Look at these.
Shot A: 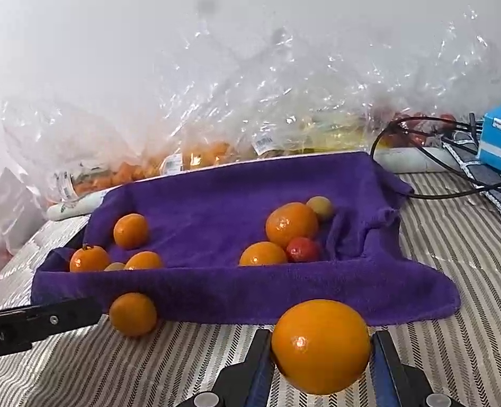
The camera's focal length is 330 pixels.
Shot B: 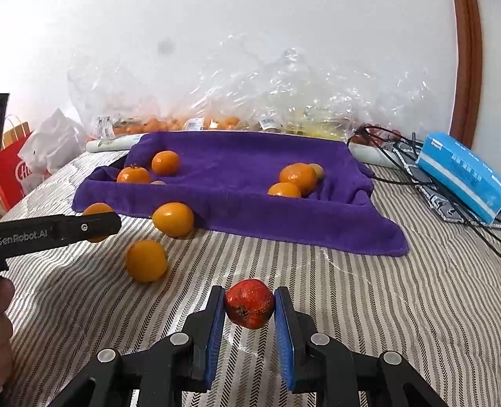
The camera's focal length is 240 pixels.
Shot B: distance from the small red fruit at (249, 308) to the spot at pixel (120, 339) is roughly 4in
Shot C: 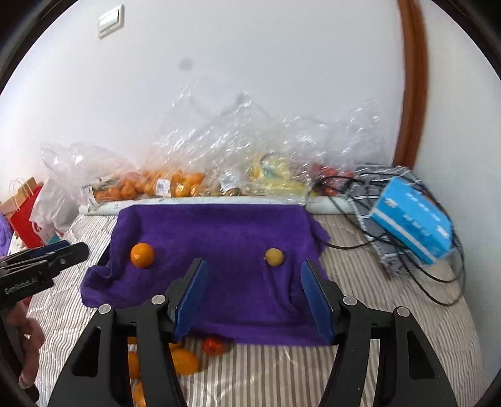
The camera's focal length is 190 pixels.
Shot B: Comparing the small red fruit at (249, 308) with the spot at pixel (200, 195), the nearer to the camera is the small red fruit at (249, 308).
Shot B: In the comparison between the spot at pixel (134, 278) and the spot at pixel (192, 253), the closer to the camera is the spot at pixel (134, 278).
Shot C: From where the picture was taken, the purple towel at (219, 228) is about 13in away.
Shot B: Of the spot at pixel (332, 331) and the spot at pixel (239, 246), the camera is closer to the spot at pixel (332, 331).
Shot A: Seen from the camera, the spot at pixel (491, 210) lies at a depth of 10in.
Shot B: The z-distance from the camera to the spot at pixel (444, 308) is 5in.
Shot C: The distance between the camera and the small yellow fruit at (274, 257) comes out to 10in.
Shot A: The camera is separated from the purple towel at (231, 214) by 14in.
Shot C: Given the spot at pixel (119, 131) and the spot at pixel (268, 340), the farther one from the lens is the spot at pixel (119, 131).
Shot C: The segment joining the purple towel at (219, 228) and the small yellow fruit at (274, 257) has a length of 5in.
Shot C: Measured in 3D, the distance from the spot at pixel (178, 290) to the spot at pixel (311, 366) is 7in.
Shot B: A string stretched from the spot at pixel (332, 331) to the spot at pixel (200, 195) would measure 6in.
